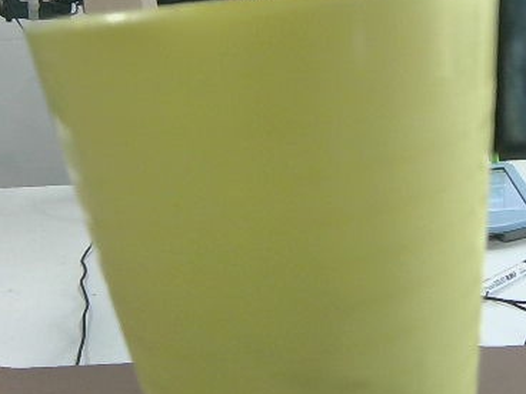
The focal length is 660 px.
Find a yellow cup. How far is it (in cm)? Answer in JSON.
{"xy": [278, 157], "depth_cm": 10.5}
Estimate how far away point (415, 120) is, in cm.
10.8
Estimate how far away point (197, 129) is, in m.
0.104
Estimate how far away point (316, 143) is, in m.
0.105
